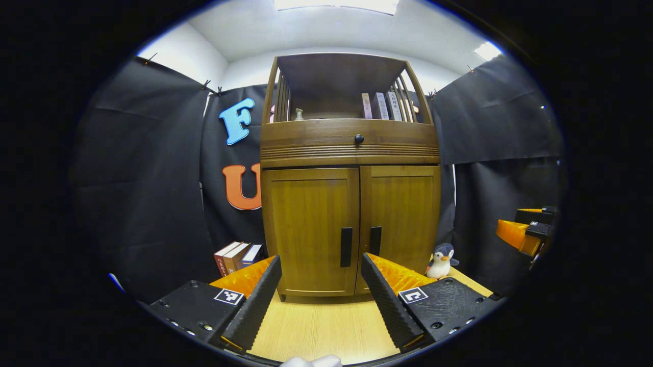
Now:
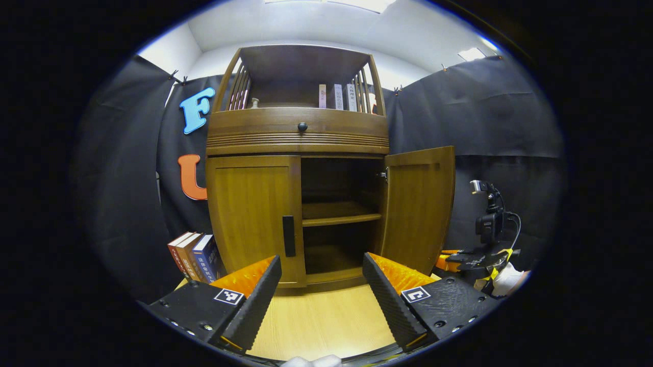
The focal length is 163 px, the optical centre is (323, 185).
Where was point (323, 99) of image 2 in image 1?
[368, 108]
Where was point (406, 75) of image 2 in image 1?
[438, 79]
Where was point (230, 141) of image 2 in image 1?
[285, 154]
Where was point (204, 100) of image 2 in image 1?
[244, 110]
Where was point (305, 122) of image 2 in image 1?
[361, 133]
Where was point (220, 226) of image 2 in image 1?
[274, 238]
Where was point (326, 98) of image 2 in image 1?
[370, 107]
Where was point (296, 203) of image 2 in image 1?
[353, 215]
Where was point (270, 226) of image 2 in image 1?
[327, 237]
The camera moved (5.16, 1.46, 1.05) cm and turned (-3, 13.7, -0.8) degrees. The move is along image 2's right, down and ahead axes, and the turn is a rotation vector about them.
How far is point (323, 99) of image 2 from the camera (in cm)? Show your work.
In image 1: (368, 108)
Lens distortion: too large to triangulate
Estimated depth ≈ 61.2 cm
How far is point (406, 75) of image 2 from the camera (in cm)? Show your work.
In image 1: (438, 79)
Lens distortion: too large to triangulate
Estimated depth ≈ 105.4 cm
